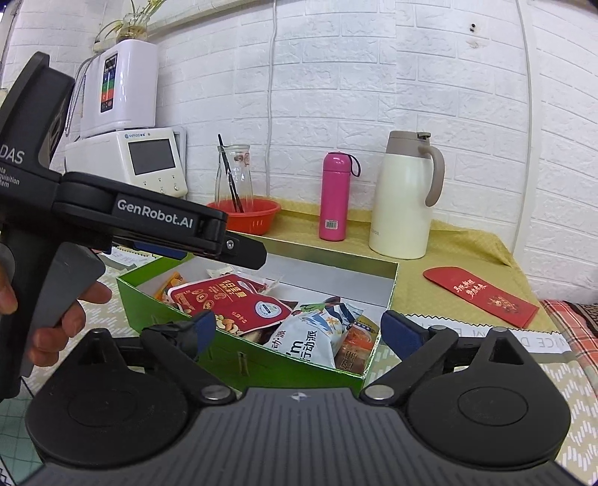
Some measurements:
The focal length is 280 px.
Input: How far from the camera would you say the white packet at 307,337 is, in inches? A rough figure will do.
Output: Approx. 9 inches
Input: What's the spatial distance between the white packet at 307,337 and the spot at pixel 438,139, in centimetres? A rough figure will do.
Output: Approx. 55 centimetres
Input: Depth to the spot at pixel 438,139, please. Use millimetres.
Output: Approx. 554 millimetres
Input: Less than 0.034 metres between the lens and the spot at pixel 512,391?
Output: No
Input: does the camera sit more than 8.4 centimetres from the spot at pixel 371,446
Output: No
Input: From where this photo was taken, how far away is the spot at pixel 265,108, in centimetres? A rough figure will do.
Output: Approx. 67 centimetres
